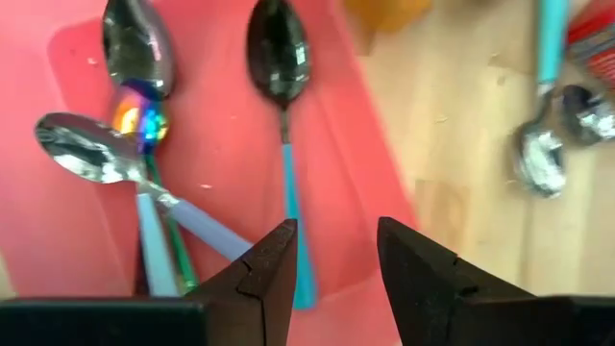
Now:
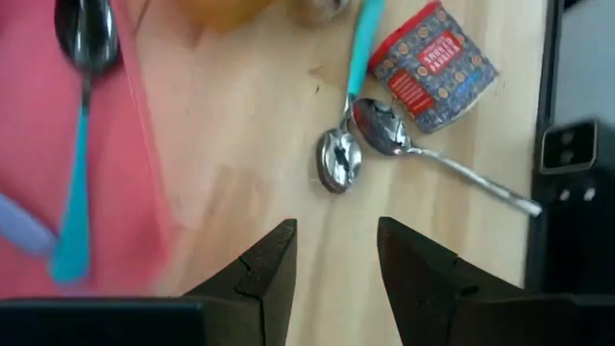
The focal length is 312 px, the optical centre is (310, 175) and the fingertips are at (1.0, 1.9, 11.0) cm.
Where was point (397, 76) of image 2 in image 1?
[607, 52]
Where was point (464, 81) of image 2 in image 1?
out of view
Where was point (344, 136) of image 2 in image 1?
[541, 132]
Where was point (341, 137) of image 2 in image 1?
[538, 134]
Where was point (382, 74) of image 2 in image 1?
[579, 51]
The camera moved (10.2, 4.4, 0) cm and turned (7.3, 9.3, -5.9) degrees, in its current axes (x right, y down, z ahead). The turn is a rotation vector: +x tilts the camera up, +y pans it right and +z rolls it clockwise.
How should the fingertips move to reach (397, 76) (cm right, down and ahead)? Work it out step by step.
Match in image 1: (607, 52)
Lens distortion: small
With the camera's turn undone = (607, 52) rotated by (-7.3, -9.3, 5.9) degrees = (523, 132)
Shift in x = 523 − 397 = 126 px
Pixels from centre = 523 − 310 = 213 px
Depth = (focal length × move right − pixels from centre × move ahead) / shift = (312 × 10.2 − 213 × 0) / 126 = (3182.4 − 0) / 126 = 3182.4 / 126 = 25.3 cm
Right of the camera = (x − centre x) × depth / focal length = (397 − 310) × 25.3 / 312 = 7.1 cm
Down from the camera = (y − centre y) × depth / focal length = (76 − 175) × 25.3 / 312 = -8.0 cm
Offset = (right, down, depth) − fingertips = (7.1, -8.0, 25.3) − (1.0, 1.9, 11.0) = (6.1, -9.9, 14.3) cm
Between the fingers? no
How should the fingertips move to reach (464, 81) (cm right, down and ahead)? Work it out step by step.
Match in image 1: out of view, so can't triangulate
Depth by eye ≈ 24.0 cm
Right of the camera ≈ 12.0 cm
Down from the camera ≈ -7.3 cm
Offset = (right, down, depth) − fingertips = (12.0, -7.3, 24.0) − (1.0, 1.9, 11.0) = (11.0, -9.2, 13.0) cm
Between the fingers? no
